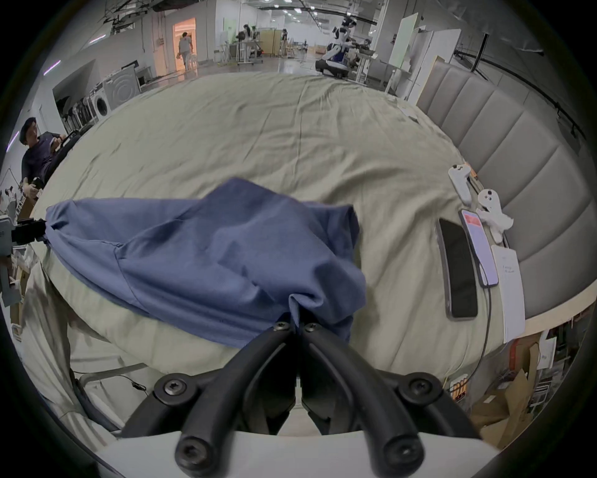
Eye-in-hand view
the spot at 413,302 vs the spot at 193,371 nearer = The spot at 193,371.
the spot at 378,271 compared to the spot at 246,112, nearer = The spot at 378,271.
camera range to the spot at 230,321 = 131 mm.
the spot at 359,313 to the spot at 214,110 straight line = 519 mm.
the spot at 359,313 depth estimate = 161 mm.
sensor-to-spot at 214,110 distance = 337 mm.
